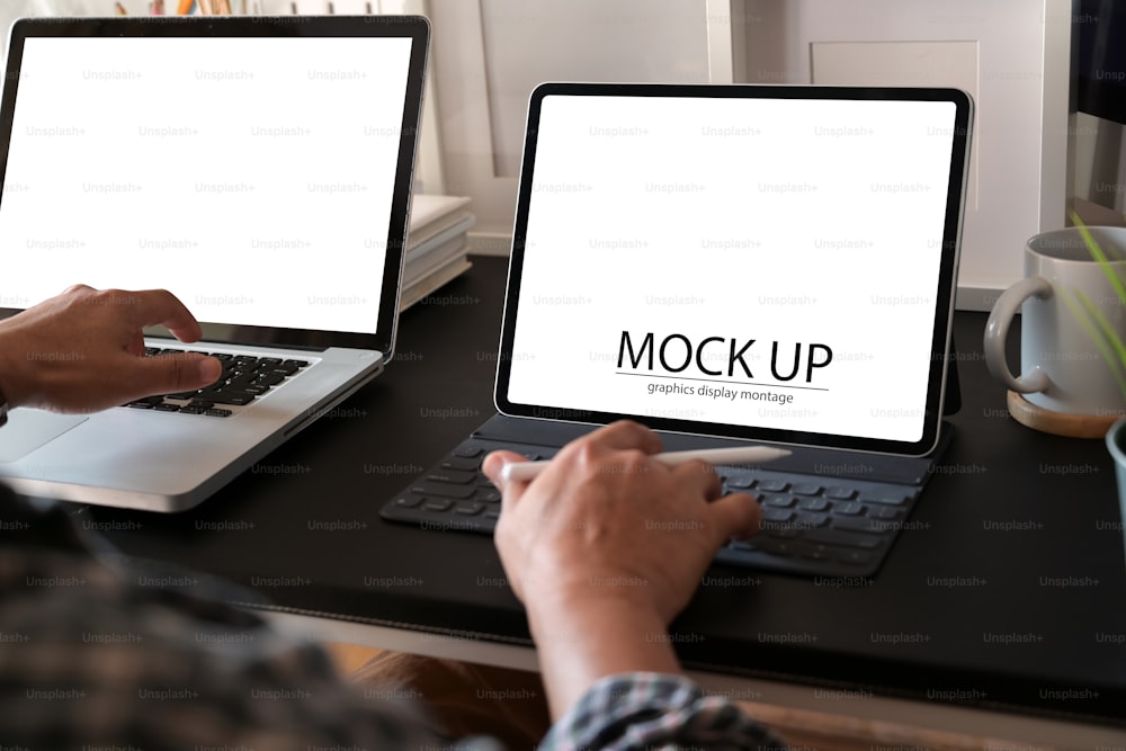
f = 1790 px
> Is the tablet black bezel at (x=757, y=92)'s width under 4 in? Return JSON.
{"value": false}
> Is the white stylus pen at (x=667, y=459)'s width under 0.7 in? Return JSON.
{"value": true}
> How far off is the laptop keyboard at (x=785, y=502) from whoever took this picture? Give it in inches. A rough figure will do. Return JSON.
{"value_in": 40}
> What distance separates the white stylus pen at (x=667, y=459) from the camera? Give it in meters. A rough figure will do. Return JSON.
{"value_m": 0.99}
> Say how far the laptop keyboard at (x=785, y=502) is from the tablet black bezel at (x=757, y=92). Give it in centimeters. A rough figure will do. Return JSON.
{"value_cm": 27}
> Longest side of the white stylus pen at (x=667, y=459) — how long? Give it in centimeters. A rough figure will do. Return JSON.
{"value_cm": 16}
